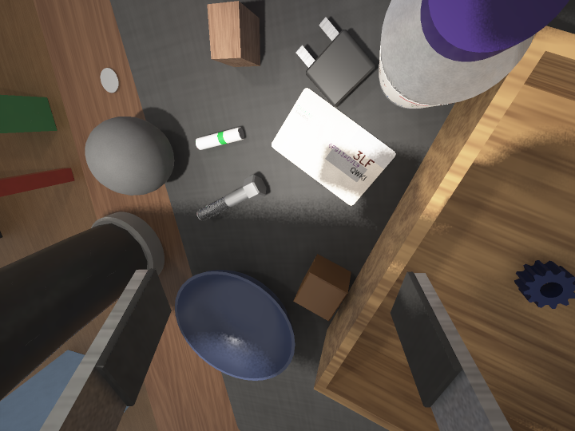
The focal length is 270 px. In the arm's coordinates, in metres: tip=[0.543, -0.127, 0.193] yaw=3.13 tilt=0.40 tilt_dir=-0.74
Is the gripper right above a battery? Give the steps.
Battery: at (220, 138)
Where the gripper would land: (334, 192)
Gap right in the picture: about -0.099 m
Gap up in the picture: about 0.041 m
Picture right, in the arm's axes = (cos(yaw), sin(yaw)) = (cos(3.13), sin(3.13)) = (-1.000, 0.012)
Picture up, in the arm's axes = (-sin(yaw), cos(yaw)) = (-0.012, -1.000)
Move = gap right * picture right + gap up * picture up = -0.099 * (-1.000, 0.012) + 0.041 * (-0.012, -1.000) = (0.099, -0.042) m
New position = tip + move = (0.543, -0.127) + (0.099, -0.042) = (0.642, -0.169) m
Distance to move = sqrt(0.099^2 + (-0.042)^2) = 0.108 m
Lined up (within 0.02 m)? 0.108 >= 0.02, so no
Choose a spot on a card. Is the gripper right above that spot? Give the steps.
Card: at (331, 148)
Where the gripper would land: (334, 192)
Gap right in the picture: about -0.005 m
Gap up in the picture: about 0.037 m
Picture right, in the arm's axes = (cos(yaw), sin(yaw)) = (cos(3.13), sin(3.13)) = (-1.000, 0.012)
Picture up, in the arm's axes = (-sin(yaw), cos(yaw)) = (-0.012, -1.000)
Move = gap right * picture right + gap up * picture up = -0.005 * (-1.000, 0.012) + 0.037 * (-0.012, -1.000) = (0.005, -0.037) m
New position = tip + move = (0.543, -0.127) + (0.005, -0.037) = (0.548, -0.164) m
Distance to move = sqrt(0.005^2 + (-0.037)^2) = 0.037 m
Lined up (within 0.02 m)? 0.037 >= 0.02, so no
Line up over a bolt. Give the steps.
Bolt: at (248, 191)
Where the gripper would land: (334, 192)
Gap right in the picture: about -0.070 m
Gap up in the picture: about -0.001 m
Picture right, in the arm's axes = (cos(yaw), sin(yaw)) = (cos(3.13), sin(3.13)) = (-1.000, 0.012)
Picture up, in the arm's axes = (-sin(yaw), cos(yaw)) = (-0.012, -1.000)
Move = gap right * picture right + gap up * picture up = -0.070 * (-1.000, 0.012) + (-0.001) * (-0.012, -1.000) = (0.070, 0.000) m
New position = tip + move = (0.543, -0.127) + (0.070, 0.000) = (0.613, -0.127) m
Distance to move = sqrt(0.070^2 + 0.000^2) = 0.070 m
Lined up before the move (within 0.02 m)? 0.070 >= 0.02, so no
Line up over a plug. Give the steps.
Plug: at (337, 65)
Where the gripper would land: (334, 192)
Gap right in the picture: about -0.004 m
Gap up in the picture: about 0.092 m
Picture right, in the arm's axes = (cos(yaw), sin(yaw)) = (cos(3.13), sin(3.13)) = (-1.000, 0.012)
Picture up, in the arm's axes = (-sin(yaw), cos(yaw)) = (-0.012, -1.000)
Move = gap right * picture right + gap up * picture up = -0.004 * (-1.000, 0.012) + 0.092 * (-0.012, -1.000) = (0.003, -0.092) m
New position = tip + move = (0.543, -0.127) + (0.003, -0.092) = (0.546, -0.219) m
Distance to move = sqrt(0.003^2 + (-0.092)^2) = 0.092 m
Lined up before the move (within 0.02 m)? 0.092 >= 0.02, so no
